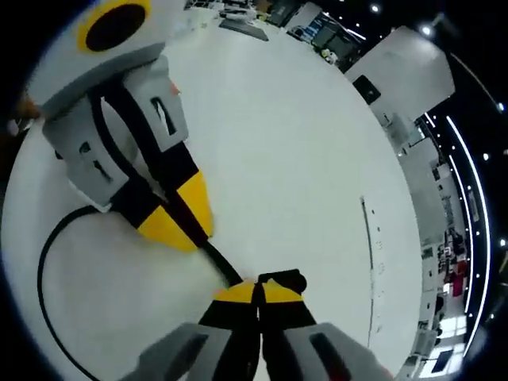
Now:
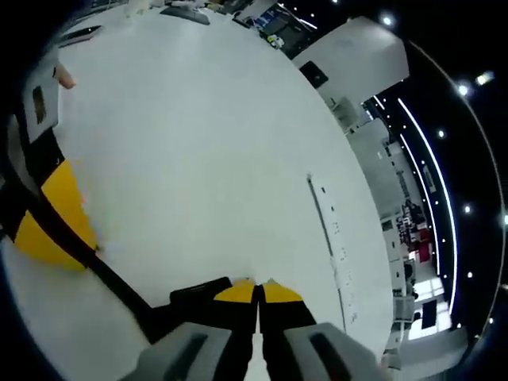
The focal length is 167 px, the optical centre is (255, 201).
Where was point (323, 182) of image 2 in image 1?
[373, 205]
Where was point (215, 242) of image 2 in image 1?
[293, 242]
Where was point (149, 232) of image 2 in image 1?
[249, 229]
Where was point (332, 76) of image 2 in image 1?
[385, 91]
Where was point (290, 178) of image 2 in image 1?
[348, 199]
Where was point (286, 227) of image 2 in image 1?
[341, 238]
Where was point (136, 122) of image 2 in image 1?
[235, 142]
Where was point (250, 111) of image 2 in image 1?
[318, 138]
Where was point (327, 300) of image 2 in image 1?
[361, 306]
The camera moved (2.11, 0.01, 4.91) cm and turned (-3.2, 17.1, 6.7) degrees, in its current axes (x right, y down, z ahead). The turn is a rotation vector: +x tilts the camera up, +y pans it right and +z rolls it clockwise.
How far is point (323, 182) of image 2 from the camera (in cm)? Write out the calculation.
In image 1: (373, 205)
Lens distortion: too large to triangulate
Depth by eye: about 25.8 cm
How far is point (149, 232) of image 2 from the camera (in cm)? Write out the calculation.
In image 1: (249, 229)
Lens distortion: too large to triangulate
Depth by eye: about 8.8 cm
